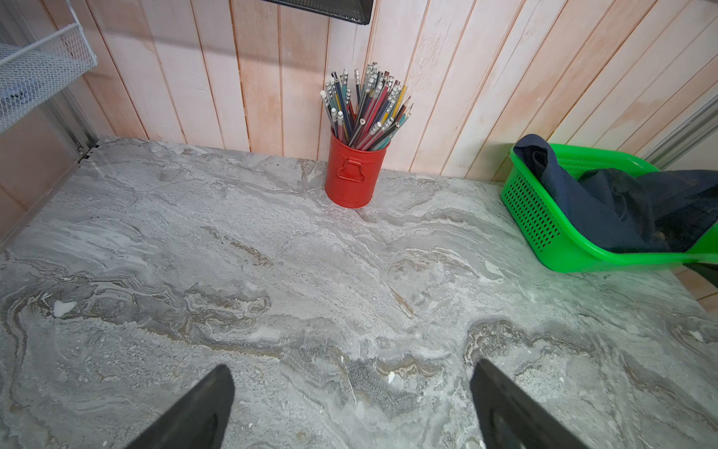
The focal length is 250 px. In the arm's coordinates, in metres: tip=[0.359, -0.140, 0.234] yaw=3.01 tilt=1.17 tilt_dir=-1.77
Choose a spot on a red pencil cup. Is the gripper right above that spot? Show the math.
Red pencil cup: pixel (352, 172)
Going straight down, the gripper lands at: (313, 429)
Error right in the picture ≈ 0.029 m
Error up in the picture ≈ 0.296 m
Picture right, in the arm's axes = (cos(yaw), sin(yaw)) = (cos(3.01), sin(3.01)) = (-0.991, 0.131)
Picture up, in the arm's axes = (-sin(yaw), cos(yaw)) = (-0.131, -0.991)
Move = error right × picture right + error up × picture up = 0.029 × (-0.991, 0.131) + 0.296 × (-0.131, -0.991) = (-0.068, -0.290) m
New position = tip + move = (0.359, -0.140) + (-0.068, -0.290) = (0.291, -0.430) m
Length of the move = √((-0.068)² + (-0.290)²) = 0.298 m
Lined up (within 0.02 m)? 0.298 ≥ 0.02, so no
